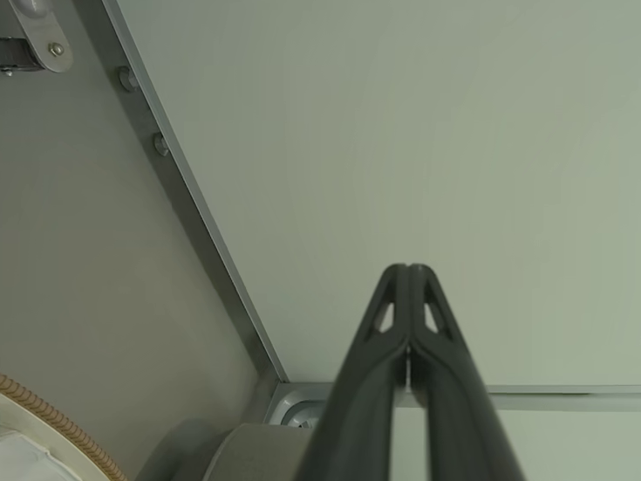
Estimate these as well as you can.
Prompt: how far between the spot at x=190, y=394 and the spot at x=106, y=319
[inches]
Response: Around 8.7in.

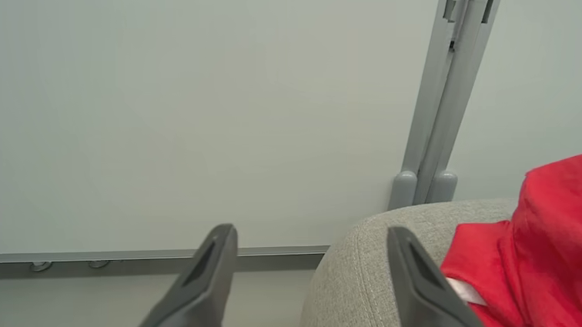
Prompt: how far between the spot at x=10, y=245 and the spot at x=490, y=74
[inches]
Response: Around 32.2in.

